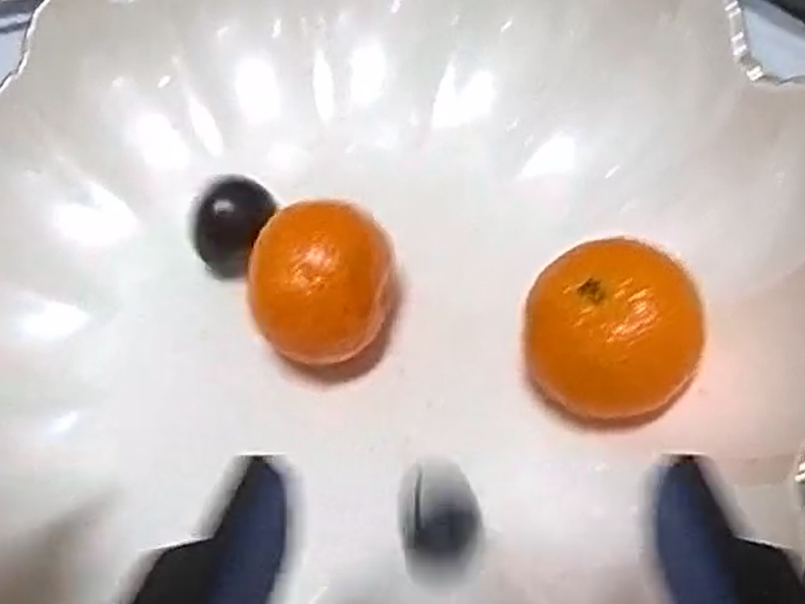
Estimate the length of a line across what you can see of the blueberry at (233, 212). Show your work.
Actual size: about 3.0 cm
Edges: (206, 265), (250, 180)
Apparent size = sqrt((250 - 206)^2 + (265 - 180)^2) = 96 px
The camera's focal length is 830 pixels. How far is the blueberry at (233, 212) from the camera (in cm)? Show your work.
Distance = focal length * actual size / apparent size = 830 * 3.0 / 96 = 25.9 cm
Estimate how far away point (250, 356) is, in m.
0.24
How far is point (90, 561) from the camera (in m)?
0.19
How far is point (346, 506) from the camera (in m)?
0.20
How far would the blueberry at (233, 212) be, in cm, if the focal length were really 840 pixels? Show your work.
Distance = focal length * actual size / apparent size = 840 * 3.0 / 96 = 26.2 cm
